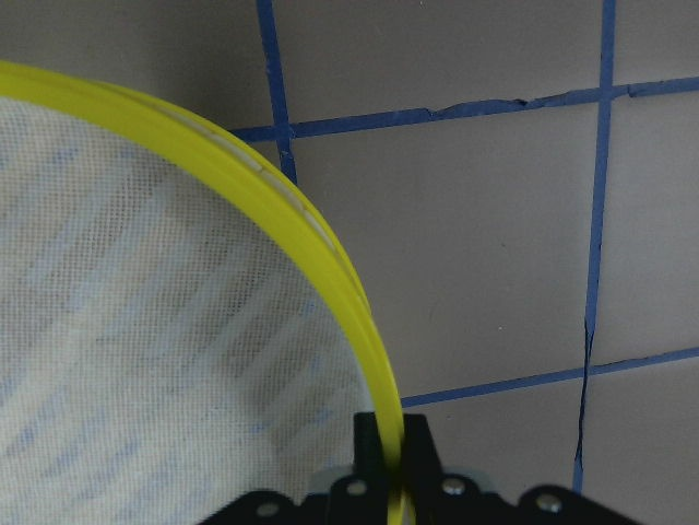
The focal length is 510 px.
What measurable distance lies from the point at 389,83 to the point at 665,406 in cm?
39.9

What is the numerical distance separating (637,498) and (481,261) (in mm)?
328

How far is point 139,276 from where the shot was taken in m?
0.15

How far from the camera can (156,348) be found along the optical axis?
0.16 meters

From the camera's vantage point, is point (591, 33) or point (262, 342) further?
point (591, 33)

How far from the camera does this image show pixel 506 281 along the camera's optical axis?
0.41 m

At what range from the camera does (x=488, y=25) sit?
34.2 cm

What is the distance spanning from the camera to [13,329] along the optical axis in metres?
0.16

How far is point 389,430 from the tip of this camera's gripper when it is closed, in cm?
3.1

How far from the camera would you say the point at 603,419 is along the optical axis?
0.47 metres

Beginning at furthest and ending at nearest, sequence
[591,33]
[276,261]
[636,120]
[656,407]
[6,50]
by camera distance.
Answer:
[656,407]
[636,120]
[591,33]
[6,50]
[276,261]

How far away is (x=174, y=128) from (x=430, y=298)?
1.050 feet

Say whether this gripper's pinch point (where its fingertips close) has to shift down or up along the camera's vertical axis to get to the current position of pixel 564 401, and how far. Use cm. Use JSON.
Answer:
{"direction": "down", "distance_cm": 6.7}

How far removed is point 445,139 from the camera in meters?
0.36

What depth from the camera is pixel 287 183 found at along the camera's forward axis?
16.8 centimetres

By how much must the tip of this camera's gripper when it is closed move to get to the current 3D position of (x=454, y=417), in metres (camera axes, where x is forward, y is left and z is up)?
(0.291, -0.080, -0.078)

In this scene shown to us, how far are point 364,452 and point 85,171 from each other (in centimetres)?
10.8

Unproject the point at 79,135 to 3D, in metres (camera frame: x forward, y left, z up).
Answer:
(0.135, 0.073, 0.035)

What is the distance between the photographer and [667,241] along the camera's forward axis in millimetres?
418

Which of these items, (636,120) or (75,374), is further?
(636,120)

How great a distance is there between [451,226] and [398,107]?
3.87 inches

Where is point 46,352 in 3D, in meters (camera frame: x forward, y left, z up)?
(0.160, 0.096, -0.028)

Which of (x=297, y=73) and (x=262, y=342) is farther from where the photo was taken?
(x=297, y=73)

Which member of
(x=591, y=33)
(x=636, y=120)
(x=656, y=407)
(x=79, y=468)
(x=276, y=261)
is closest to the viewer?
(x=276, y=261)

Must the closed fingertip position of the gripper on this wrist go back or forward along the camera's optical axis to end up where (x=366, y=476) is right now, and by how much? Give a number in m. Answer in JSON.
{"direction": "back", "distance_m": 0.041}

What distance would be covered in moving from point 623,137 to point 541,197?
7.5 cm

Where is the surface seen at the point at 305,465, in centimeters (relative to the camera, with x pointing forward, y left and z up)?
(16.9, 1.5, -6.7)
